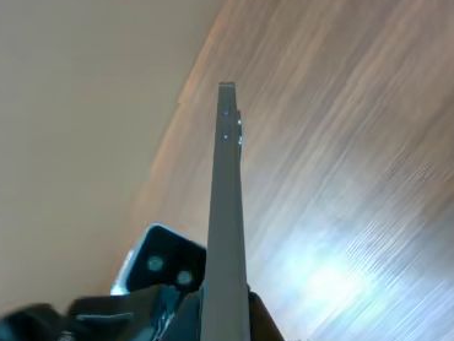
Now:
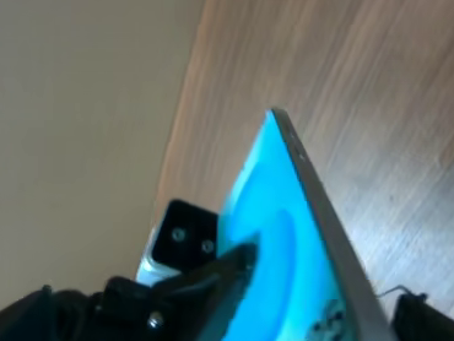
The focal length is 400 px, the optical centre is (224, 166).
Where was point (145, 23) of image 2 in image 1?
[149, 39]
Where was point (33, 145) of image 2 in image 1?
[17, 143]
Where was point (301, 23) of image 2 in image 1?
[303, 64]
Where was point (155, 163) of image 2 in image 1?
[136, 176]
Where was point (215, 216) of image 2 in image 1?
[206, 249]
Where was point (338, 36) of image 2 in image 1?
[337, 82]
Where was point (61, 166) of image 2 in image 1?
[42, 167]
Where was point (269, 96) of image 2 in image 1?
[261, 128]
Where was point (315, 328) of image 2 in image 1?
moved
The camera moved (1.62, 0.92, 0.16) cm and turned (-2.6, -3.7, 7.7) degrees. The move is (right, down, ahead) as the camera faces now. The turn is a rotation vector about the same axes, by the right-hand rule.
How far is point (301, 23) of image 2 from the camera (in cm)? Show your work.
Same point in image 1: (303, 64)
Lens distortion: small
Corrected for the turn = (303, 64) rotated by (2.6, 3.7, -7.7) degrees = (315, 31)
Shift in x = 315 - 301 = 14 px
Pixels from centre = 315 - 224 = 91 px
Depth = (focal length * move right - pixels from centre * move ahead) / shift = (400 * 1.62 - 91 * 0.16) / 14 = (648 - 14.56) / 14 = 633.44 / 14 = 45.2 cm
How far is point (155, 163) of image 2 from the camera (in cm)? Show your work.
Same point in image 1: (136, 176)
Lens distortion: small
Corrected for the turn = (136, 176) rotated by (2.6, 3.7, -7.7) degrees = (164, 168)
Shift in x = 164 - 155 = 9 px, too small to triangulate
Depth ≈ 71.8 cm
